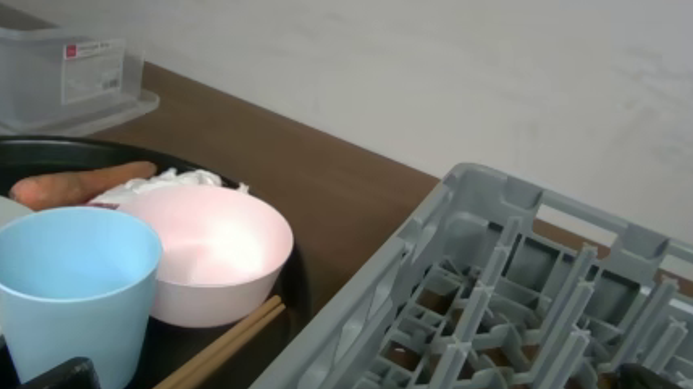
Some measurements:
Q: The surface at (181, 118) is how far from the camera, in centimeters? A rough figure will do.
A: Approximately 65 cm.
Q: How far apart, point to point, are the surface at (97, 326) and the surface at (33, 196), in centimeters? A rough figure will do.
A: Around 20 cm, point to point.
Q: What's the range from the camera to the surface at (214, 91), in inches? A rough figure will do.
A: 30 in, roughly.
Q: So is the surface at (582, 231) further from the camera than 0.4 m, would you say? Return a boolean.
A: true
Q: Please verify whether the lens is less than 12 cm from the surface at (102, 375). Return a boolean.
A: false
